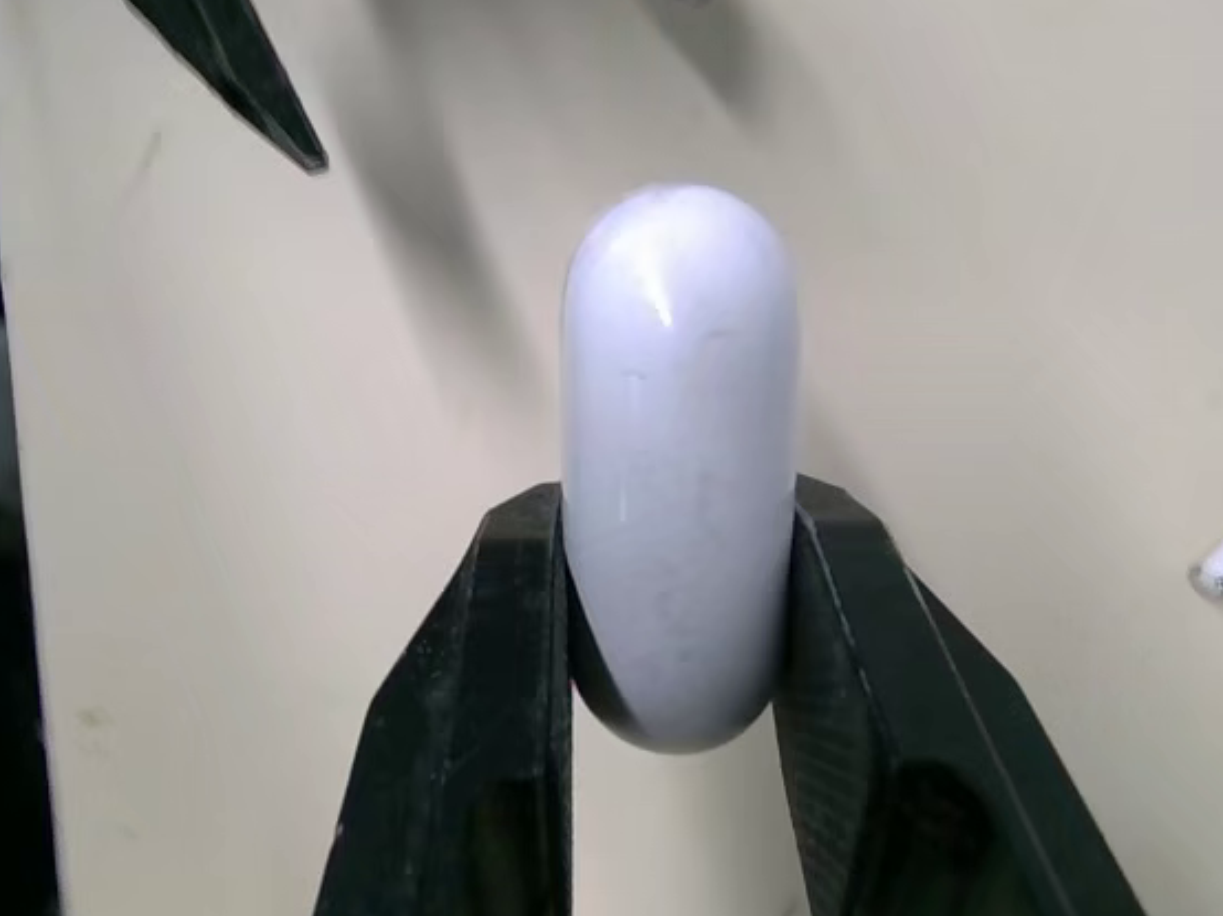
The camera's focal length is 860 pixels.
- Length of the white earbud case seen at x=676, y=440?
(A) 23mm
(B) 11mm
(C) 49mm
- C
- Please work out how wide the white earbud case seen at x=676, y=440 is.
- 20mm
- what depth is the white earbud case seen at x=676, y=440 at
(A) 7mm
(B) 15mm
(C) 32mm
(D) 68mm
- D
